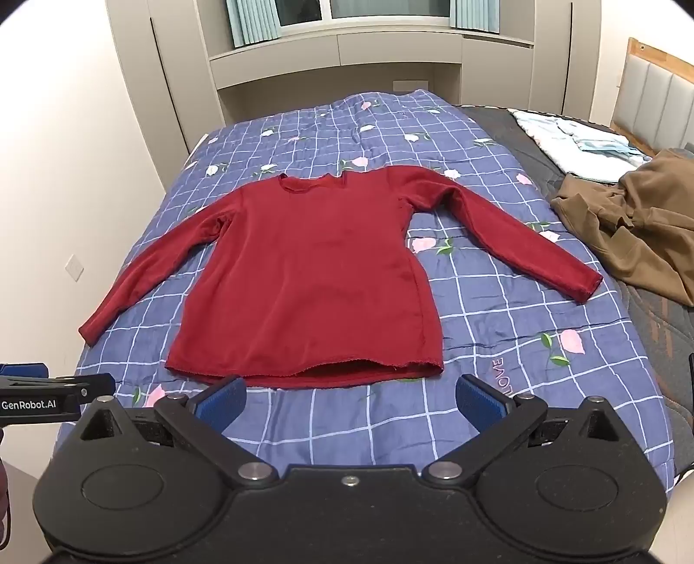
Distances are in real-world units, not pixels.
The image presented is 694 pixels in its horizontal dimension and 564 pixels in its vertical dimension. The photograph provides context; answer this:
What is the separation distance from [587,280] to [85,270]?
172.1 cm

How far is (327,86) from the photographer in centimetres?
179.3

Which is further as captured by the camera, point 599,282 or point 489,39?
point 489,39

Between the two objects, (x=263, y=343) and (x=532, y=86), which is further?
(x=532, y=86)

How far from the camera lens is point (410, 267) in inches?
18.33

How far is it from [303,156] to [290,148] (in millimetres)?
88

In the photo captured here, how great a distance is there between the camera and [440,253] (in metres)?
0.500

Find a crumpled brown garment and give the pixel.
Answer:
(638, 226)

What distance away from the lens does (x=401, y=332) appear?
0.403m

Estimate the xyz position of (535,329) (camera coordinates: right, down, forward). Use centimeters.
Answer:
(25.4, 4.3, 39.3)

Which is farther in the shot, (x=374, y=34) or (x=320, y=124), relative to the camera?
(x=374, y=34)

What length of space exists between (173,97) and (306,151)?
1.233 meters

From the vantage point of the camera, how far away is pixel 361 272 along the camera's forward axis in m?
0.486

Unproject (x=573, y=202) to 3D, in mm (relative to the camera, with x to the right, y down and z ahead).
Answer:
(444, -190, 515)

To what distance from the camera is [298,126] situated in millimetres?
1023

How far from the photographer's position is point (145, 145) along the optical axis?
154.1cm

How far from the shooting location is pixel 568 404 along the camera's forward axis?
1.011 ft

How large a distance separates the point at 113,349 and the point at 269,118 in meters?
1.067
